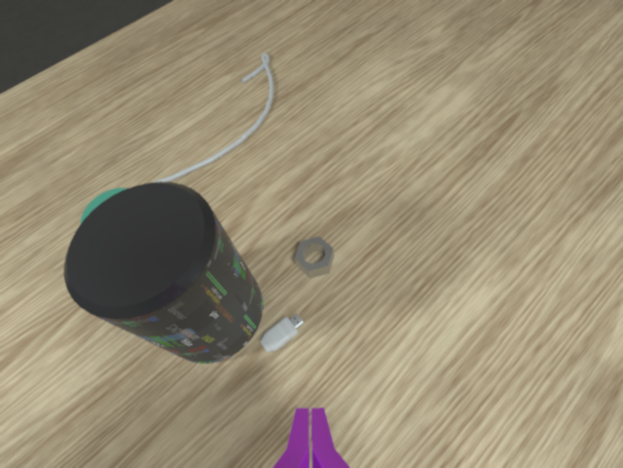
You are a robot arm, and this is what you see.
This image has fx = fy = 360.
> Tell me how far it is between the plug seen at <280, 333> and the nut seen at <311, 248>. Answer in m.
0.068 m
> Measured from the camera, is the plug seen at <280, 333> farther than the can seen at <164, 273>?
yes
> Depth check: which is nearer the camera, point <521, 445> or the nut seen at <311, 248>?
point <521, 445>
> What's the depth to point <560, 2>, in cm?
40.4 cm
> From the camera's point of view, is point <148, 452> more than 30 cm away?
no
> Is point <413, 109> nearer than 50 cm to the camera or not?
yes
